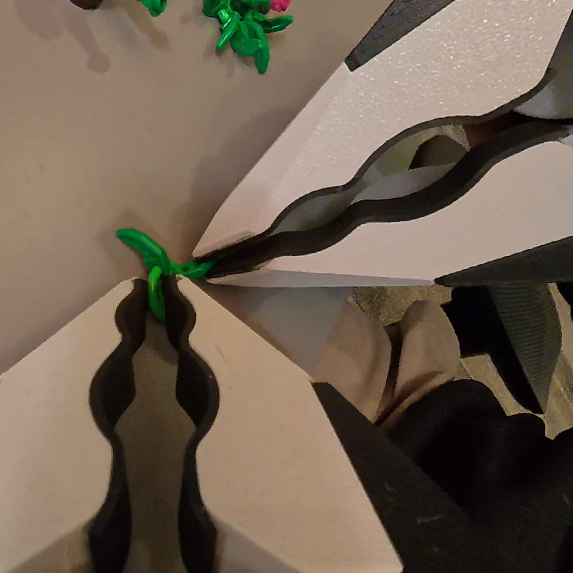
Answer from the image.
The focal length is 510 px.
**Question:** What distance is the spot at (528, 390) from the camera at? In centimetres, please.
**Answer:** Depth: 44.1 centimetres.

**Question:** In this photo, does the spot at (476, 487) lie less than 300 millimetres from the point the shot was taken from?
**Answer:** Yes.

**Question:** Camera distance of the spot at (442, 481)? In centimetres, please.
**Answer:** It's 23.3 centimetres away.

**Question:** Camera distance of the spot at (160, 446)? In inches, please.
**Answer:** Roughly 5.6 inches from the viewpoint.

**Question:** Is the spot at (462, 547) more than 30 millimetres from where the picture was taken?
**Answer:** Yes.

